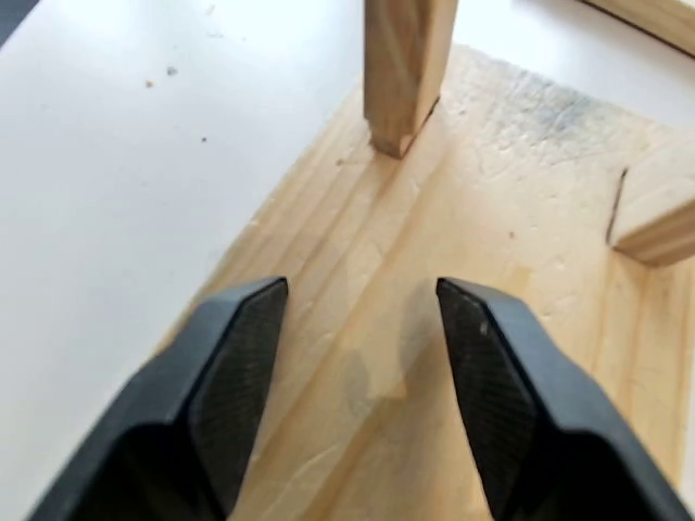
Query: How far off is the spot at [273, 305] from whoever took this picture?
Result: Maybe 0.084 m.
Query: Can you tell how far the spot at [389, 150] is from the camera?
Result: Roughly 0.131 m.
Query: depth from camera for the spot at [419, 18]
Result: Estimated at 0.090 m.
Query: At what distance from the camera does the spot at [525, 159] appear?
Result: It's about 0.136 m away.
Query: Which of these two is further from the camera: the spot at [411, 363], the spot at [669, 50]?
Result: The spot at [669, 50] lies farther out.
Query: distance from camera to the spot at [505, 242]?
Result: I'd estimate 0.122 m.
